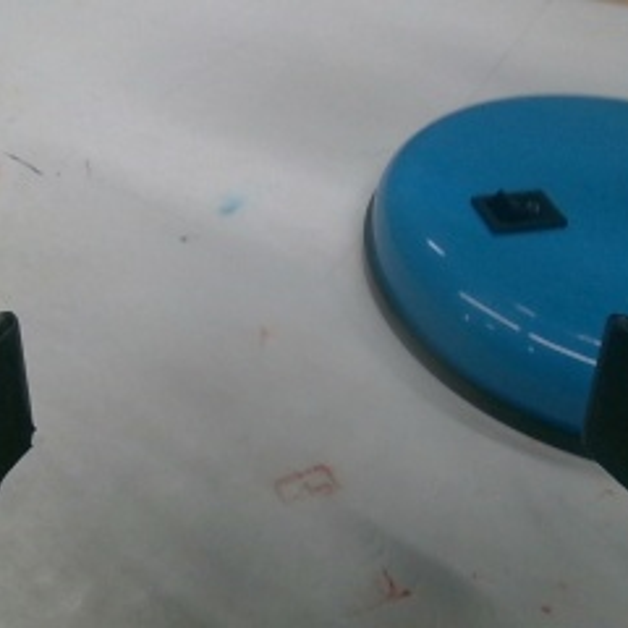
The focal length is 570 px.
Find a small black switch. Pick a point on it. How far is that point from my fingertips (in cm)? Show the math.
Where the fingertips would meet: pixel (303, 346), depth ≈ 11.2 cm
Small black switch: pixel (514, 213), depth ≈ 15.4 cm
Ahead = object depth - fingertip depth = 15.4 - 11.2 = 4.2 cm
Right of the fingertips ≈ 6.1 cm
Down from the fingertips ≈ -3.4 cm
Straight-line distance = √(ahead² + right² + down²) = √(4.2² + 6.1² + (-3.4)²) = 8.1 cm
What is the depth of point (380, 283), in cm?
17.4
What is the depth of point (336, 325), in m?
0.163
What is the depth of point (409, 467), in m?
0.133
